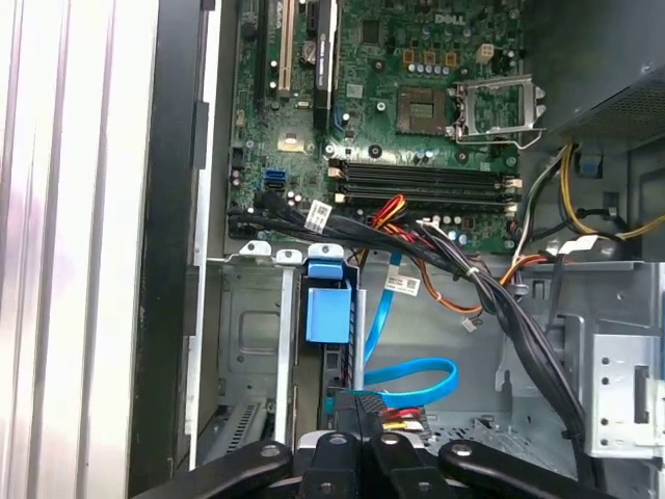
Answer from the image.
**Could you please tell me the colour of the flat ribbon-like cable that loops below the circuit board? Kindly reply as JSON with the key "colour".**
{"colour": "blue"}

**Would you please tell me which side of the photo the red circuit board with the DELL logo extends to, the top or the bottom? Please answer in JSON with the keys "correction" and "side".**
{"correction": "The circuit board with the DELL logo is green, not red.", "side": "top"}

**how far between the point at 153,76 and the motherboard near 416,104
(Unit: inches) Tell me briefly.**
Between the point at 153,76 and the motherboard near 416,104, the distance is 9.1 in.

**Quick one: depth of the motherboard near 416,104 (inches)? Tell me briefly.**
From the viewpoint of this photo, the motherboard near 416,104 is 13.9 in away.

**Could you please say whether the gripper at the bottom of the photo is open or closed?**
The gripper appears to be closed.

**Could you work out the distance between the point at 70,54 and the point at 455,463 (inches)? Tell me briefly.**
Taking depth into account, the point at 70,54 and the point at 455,463 are 16.8 in apart.

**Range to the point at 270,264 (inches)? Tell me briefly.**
The z-distance from the camera to the point at 270,264 is 8.6 in.

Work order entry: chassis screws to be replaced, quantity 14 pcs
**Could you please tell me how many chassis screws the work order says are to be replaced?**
The work order lists 14 pcs of chassis screws to be replaced.

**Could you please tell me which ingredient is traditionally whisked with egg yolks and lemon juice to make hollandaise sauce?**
Melted butter

